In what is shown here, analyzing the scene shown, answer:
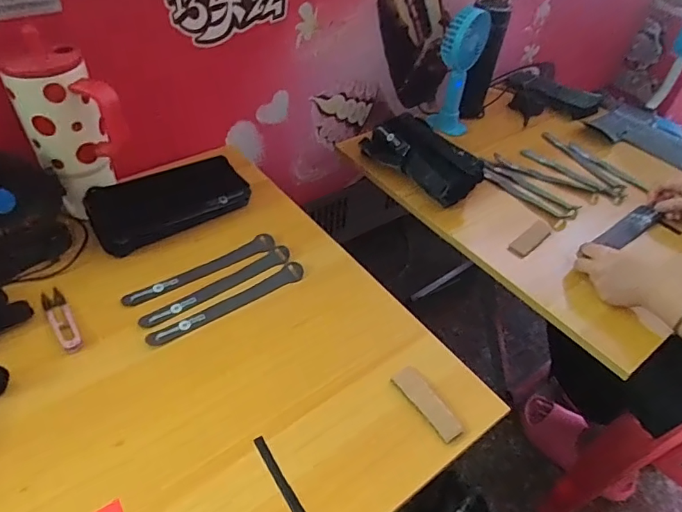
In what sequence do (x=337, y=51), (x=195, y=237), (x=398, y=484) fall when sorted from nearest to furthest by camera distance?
(x=398, y=484) < (x=195, y=237) < (x=337, y=51)

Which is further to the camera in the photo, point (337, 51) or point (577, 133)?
point (577, 133)

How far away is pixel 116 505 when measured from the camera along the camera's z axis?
0.413 m

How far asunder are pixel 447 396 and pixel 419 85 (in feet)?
2.304

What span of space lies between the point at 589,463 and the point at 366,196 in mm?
824

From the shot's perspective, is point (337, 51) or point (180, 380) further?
point (337, 51)

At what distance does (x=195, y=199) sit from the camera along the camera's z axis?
26.17 inches

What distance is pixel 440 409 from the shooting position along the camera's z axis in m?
0.493

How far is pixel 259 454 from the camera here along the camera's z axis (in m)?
0.449

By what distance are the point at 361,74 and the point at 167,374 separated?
0.635m

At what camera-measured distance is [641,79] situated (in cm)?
141.3

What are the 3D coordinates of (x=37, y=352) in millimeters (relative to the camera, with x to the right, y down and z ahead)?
(-320, 102, 506)

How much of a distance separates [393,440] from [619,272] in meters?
0.403

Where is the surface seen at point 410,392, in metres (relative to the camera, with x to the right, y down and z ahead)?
(0.073, 0.143, 0.502)

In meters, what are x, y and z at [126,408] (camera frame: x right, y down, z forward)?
(-0.211, 0.150, 0.473)

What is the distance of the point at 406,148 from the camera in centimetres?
80.0

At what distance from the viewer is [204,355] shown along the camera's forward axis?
0.514 meters

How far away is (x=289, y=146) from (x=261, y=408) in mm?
546

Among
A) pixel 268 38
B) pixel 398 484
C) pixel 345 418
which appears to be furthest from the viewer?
pixel 268 38

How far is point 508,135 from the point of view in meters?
0.964

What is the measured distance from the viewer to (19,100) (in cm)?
53.5

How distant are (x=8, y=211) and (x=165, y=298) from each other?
19.8cm

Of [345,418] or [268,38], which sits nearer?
[345,418]
